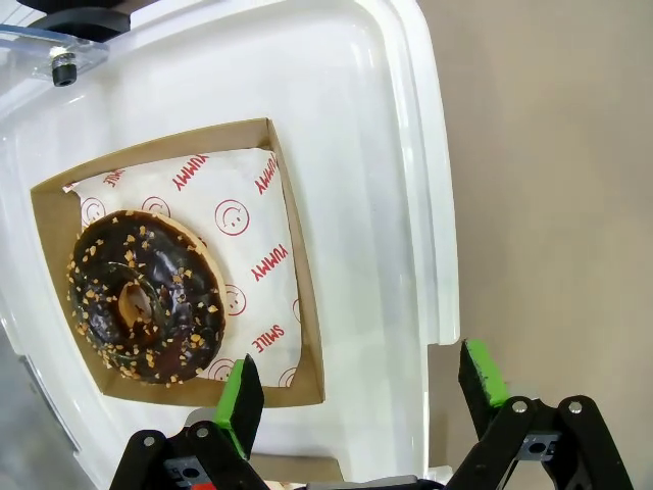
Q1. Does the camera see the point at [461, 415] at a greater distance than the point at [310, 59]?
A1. yes

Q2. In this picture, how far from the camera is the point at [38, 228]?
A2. around 15.8 cm

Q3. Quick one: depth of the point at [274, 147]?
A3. around 15.5 cm

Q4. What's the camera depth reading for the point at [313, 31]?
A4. around 14.2 cm

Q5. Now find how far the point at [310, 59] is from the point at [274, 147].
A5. around 4.3 cm

